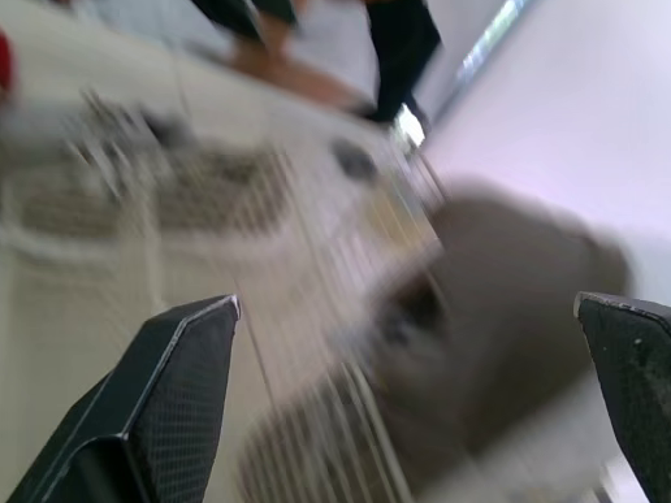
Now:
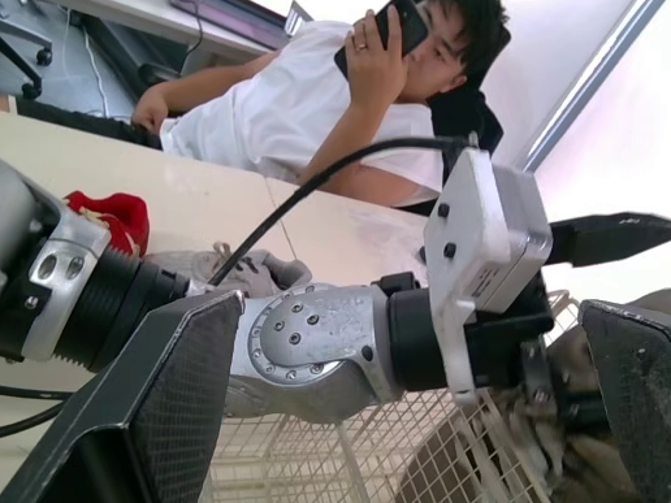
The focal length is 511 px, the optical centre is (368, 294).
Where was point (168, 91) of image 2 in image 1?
out of view
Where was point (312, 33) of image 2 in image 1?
out of view
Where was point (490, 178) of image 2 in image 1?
out of view
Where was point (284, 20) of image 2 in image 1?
out of view
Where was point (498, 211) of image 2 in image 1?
out of view
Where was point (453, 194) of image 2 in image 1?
out of view
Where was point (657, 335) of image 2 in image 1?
on the gripper
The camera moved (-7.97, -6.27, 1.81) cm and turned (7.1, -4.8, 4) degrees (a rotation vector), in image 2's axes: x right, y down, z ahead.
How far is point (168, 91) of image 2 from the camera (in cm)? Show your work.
Match in image 1: out of view, so can't triangulate
Depth ≈ 103.7 cm
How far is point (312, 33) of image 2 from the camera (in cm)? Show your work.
Match in image 1: out of view, so can't triangulate
Depth ≈ 101.2 cm
